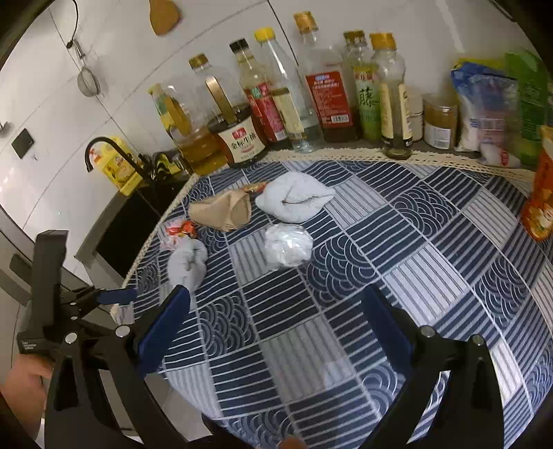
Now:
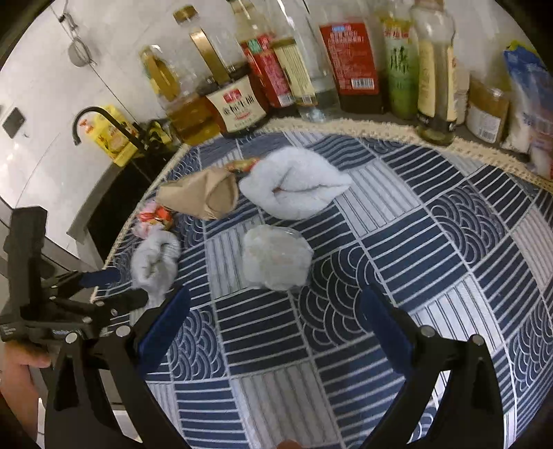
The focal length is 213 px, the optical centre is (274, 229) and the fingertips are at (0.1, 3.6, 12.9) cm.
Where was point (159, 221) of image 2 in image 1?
[186, 234]
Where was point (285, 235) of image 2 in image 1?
[295, 229]
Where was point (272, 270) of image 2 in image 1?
[288, 254]
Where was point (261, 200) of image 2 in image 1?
[273, 210]
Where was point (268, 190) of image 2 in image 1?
[278, 202]
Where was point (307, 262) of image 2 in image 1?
[310, 247]
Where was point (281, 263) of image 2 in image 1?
[294, 248]
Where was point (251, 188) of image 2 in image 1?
[265, 202]
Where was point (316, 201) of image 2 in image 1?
[311, 208]
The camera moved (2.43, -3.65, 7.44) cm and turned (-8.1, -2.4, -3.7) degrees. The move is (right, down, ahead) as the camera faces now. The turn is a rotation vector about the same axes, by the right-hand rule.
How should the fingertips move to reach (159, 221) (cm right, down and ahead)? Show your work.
In image 1: (186, 234)
Lens distortion: too large to triangulate
Estimated depth ≈ 25.4 cm
Right of the camera ≈ -15.2 cm
Down from the camera ≈ -1.0 cm
From the fingertips = (right, down, depth) - fingertips = (-15.2, -1.0, 25.4) - (0.1, 3.6, 12.9) = (-15.3, -4.6, 12.5) cm
Would closing now pinch that exact spot? no
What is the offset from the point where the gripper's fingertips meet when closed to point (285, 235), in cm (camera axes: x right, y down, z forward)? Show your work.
In image 1: (295, 229)
Lens distortion: small
Corrected for the turn = (295, 229) rotated by (8.1, 2.4, 3.7) degrees = (305, 200)
Parallax in y = 200 - 235 = -35 px
Pixels from centre = 200 - 229 = -29 px
Depth = (focal length · move down - pixels from centre · move ahead) / parallax = (213 · (-3.65) - (-29) · 7.44) / (-35) = (-777.45 - (-215.76)) / (-35) = -561.69 / (-35) = 16.0 cm
Right of the camera = (x - centre x) · depth / focal length = (285 - 274) · 16.0 / 213 = 0.8 cm
Down from the camera = (y - centre y) · depth / focal length = (235 - 229) · 16.0 / 213 = 0.5 cm
From the fingertips = (right, down, depth) - fingertips = (0.8, 0.5, 16.0) - (0.1, 3.6, 12.9) = (0.7, -3.1, 3.1) cm
Would closing now pinch that exact spot? no
